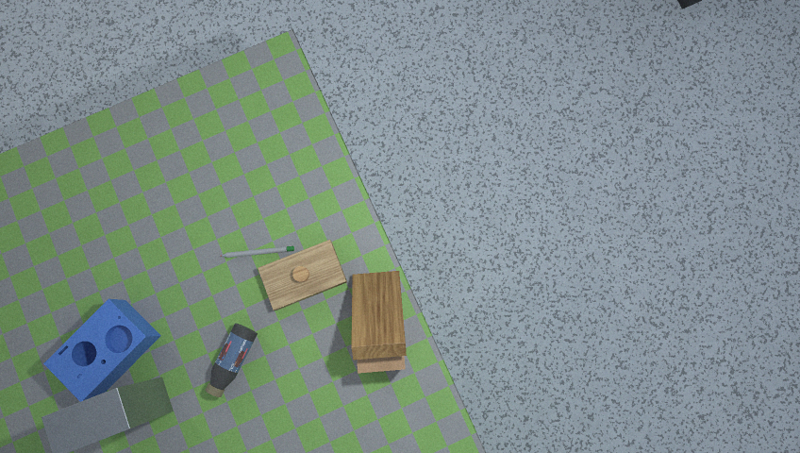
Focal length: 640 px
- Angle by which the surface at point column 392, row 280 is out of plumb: 42 deg
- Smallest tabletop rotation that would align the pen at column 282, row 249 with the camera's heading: 84 deg
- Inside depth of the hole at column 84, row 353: 55 mm
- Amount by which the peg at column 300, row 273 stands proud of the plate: 17 mm
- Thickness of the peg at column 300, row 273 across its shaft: 27 mm
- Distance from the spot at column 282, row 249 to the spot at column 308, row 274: 76 mm
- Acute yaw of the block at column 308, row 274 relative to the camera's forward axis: 68 deg
